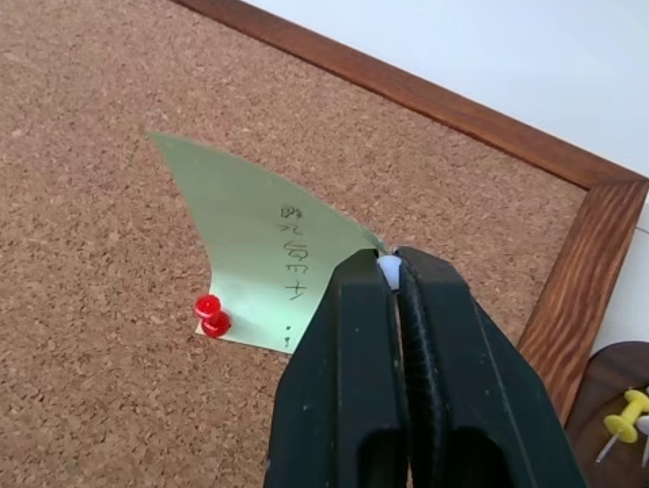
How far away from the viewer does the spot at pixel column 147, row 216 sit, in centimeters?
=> 16.7 centimeters
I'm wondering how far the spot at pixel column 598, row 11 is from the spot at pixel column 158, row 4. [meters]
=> 0.231 meters
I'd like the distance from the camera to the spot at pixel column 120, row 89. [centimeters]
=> 20.1 centimeters
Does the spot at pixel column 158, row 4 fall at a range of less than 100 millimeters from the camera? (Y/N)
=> N
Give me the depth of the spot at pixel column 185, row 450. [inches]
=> 5.0 inches
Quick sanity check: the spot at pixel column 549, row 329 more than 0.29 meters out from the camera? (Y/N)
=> N
